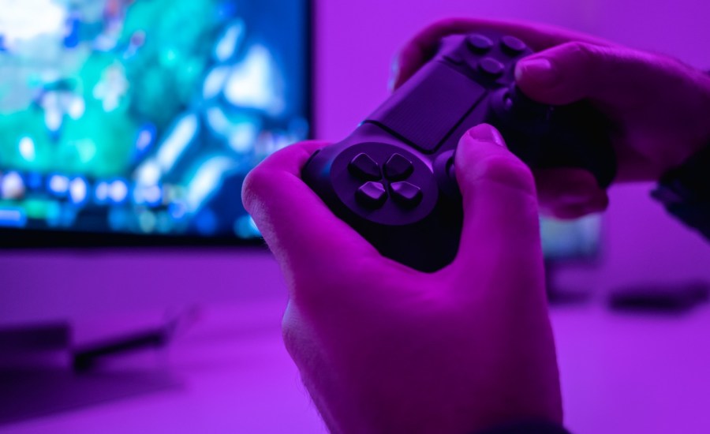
Determine the length of the controller touchpad. [cm] Format: JSON
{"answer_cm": 5.0}
What is the depth value of the game controller @ column 427, row 138, in cm? Format: JSON
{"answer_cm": 32.7}
How far are the game controller @ column 427, row 138 and the controller touchpad @ column 429, row 106 from each other, in cm? Format: JSON
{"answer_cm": 2.7}
From where this photo was taken, how far away is the controller touchpad, in cm? Format: JSON
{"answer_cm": 34.7}
